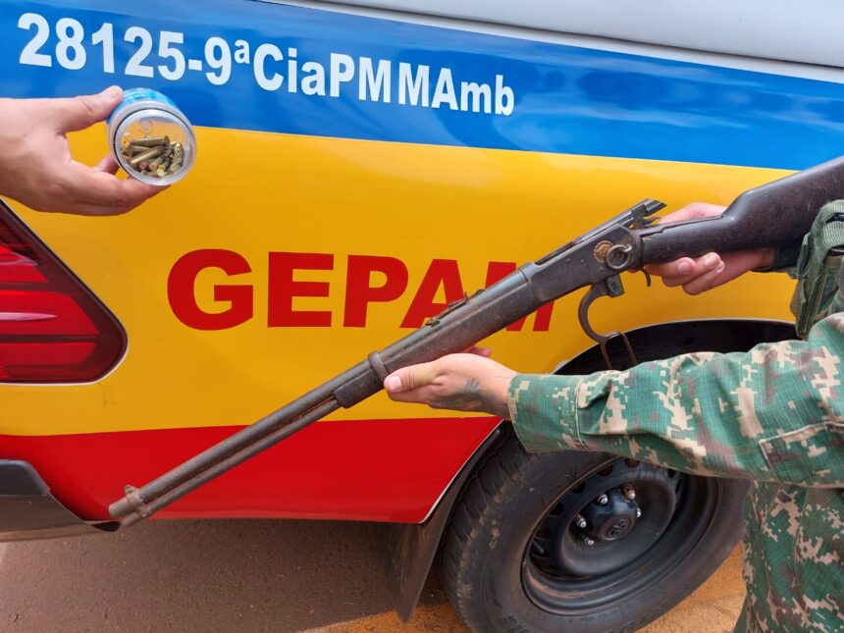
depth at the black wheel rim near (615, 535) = 7.2 ft
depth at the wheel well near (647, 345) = 6.2 ft
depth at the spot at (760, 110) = 5.8 ft
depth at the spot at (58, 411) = 5.4 ft
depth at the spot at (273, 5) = 5.1 ft
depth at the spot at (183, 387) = 5.5 ft
